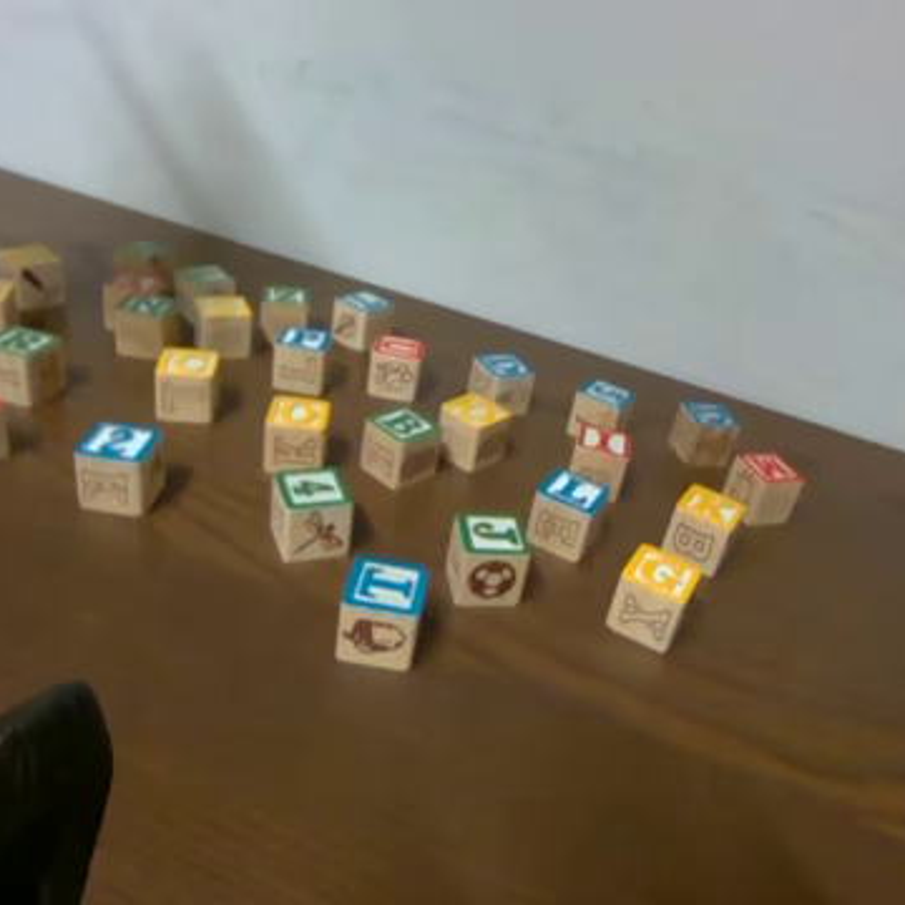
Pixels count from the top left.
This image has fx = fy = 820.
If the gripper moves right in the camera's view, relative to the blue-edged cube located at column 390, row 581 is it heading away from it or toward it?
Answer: away from it
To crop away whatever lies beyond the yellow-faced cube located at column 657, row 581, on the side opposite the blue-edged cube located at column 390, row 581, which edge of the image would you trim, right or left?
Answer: right
